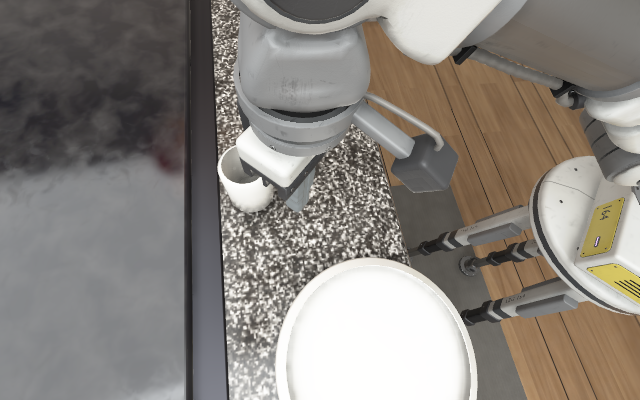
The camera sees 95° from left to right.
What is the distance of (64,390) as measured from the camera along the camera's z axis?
0.334 meters

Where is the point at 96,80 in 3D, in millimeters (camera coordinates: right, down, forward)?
(-376, -201, 496)

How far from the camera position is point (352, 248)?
448 mm

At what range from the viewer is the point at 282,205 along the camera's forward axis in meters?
0.463

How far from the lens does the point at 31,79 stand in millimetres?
484

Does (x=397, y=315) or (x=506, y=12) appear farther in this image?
(x=397, y=315)

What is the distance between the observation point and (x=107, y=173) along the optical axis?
0.436m

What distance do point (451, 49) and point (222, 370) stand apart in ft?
1.342

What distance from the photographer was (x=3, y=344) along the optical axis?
0.344 m

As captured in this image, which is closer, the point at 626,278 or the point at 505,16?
the point at 505,16

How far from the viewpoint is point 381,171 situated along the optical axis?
0.506m

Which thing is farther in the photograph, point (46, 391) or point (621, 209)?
point (621, 209)

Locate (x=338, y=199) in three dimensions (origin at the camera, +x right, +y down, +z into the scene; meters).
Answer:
(0.030, -0.001, 0.477)

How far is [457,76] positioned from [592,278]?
1.719 metres

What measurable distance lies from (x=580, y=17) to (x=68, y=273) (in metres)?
0.529

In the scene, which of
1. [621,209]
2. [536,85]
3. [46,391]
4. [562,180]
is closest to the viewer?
[46,391]

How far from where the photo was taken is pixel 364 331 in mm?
403

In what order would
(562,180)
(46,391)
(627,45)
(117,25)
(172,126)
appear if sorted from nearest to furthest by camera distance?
(627,45) < (46,391) < (172,126) < (117,25) < (562,180)

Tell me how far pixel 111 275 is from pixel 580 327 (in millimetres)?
1865

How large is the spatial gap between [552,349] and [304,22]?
5.857 ft

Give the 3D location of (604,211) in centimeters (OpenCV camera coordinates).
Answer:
(52.2, 2.1, 54.0)

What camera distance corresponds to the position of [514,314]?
34.58 inches

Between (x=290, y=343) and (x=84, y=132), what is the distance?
445 millimetres
